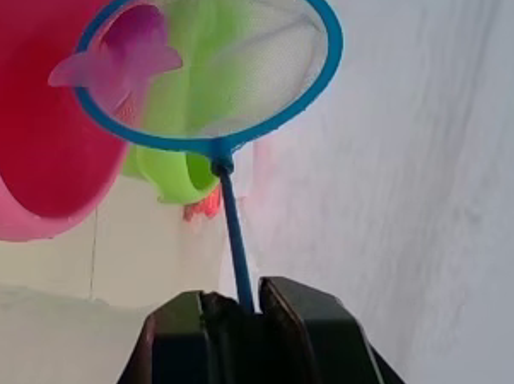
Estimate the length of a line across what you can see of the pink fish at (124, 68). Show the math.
Actual size ≈ 1.7 cm
Opposite edges: (99, 39), (144, 90)
Size in the image = √((144 - 99)² + (90 - 39)²) = 68 px
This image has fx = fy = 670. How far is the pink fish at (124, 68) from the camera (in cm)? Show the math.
Distance from the camera = focal length · actual size / size in the image = 670 · 1.7 / 68 = 16.8 cm
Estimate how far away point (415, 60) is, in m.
0.67
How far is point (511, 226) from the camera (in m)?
0.66
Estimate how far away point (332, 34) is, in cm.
18.2
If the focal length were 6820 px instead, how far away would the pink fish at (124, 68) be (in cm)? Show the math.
Distance from the camera = focal length · actual size / size in the image = 6820 · 1.7 / 68 = 170.5 cm
